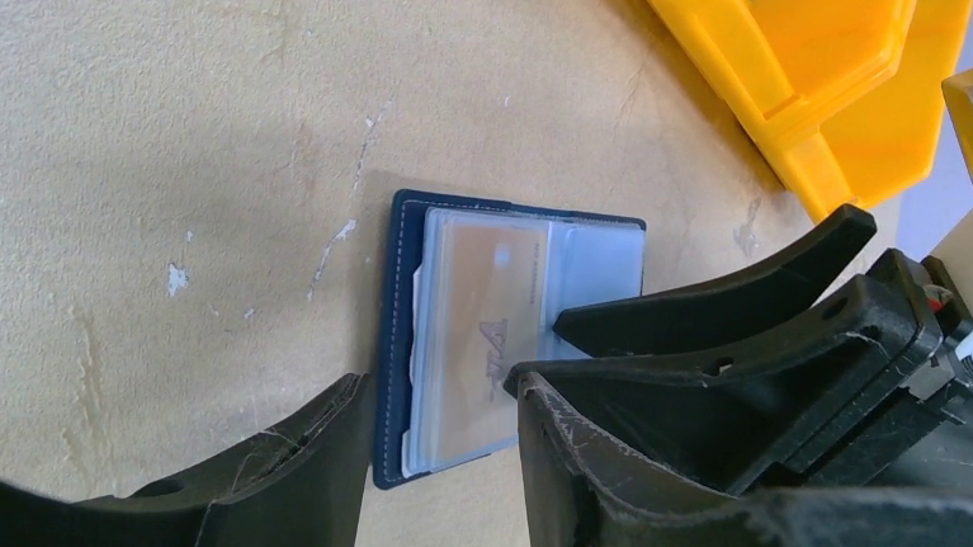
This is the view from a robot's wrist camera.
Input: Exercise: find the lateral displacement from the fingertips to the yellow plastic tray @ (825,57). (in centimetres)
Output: Looks like 19.1 centimetres right.
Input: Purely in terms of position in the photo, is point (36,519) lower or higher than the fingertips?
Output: Point (36,519) is lower in the photo.
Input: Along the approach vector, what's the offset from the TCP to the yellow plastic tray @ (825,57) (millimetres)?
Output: 198 millimetres.
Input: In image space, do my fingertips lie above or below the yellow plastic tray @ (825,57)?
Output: The fingertips appear below the yellow plastic tray @ (825,57) in the picture.
